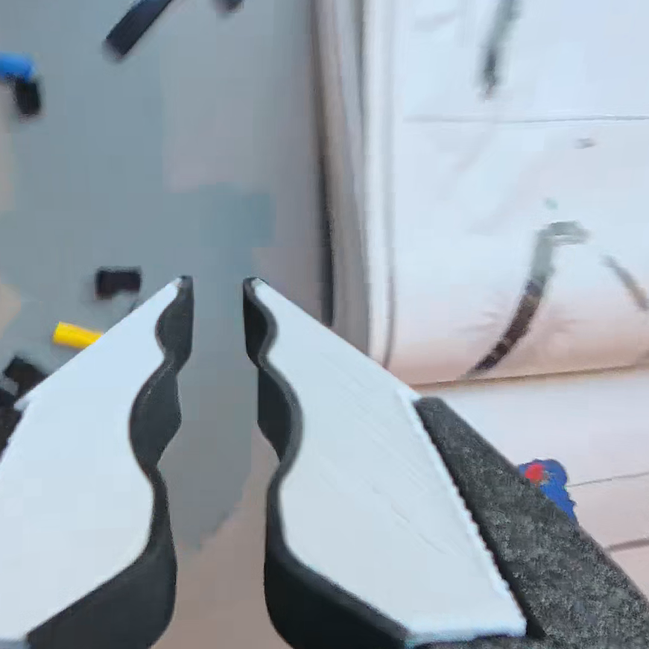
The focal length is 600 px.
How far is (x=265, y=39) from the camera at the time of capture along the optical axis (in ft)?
0.666

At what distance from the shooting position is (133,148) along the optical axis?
0.635 feet

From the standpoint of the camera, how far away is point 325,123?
21.5 centimetres

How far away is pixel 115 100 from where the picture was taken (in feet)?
0.621

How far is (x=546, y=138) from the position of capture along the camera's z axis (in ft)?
0.657

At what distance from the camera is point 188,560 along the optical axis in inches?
8.81

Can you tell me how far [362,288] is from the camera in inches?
7.36
